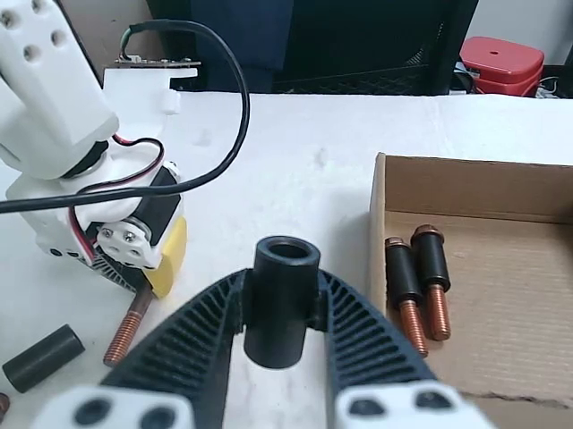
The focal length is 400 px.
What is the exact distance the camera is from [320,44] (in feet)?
2.17

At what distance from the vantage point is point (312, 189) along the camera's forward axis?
339mm

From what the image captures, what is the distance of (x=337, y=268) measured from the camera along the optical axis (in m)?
0.28

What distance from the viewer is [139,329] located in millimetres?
242

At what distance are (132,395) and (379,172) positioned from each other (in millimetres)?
223

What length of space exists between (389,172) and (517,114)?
0.793 feet

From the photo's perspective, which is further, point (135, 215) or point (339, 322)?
point (135, 215)

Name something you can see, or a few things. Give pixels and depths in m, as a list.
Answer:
- black sleeve (279, 316): 0.128 m
- cardboard box (466, 183): 0.289 m

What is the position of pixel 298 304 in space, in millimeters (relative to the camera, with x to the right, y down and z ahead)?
(1, 28, 127)

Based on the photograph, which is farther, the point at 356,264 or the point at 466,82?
the point at 466,82

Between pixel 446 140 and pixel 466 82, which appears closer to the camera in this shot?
pixel 446 140

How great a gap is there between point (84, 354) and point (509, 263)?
0.27 m

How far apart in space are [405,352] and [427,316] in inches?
6.71

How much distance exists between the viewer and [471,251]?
0.29 metres

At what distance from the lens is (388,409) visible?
72mm

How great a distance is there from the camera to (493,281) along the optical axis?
0.27 metres

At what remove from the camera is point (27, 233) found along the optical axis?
30.9 centimetres

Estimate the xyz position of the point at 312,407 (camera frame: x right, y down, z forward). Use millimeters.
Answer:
(9, 98, 205)
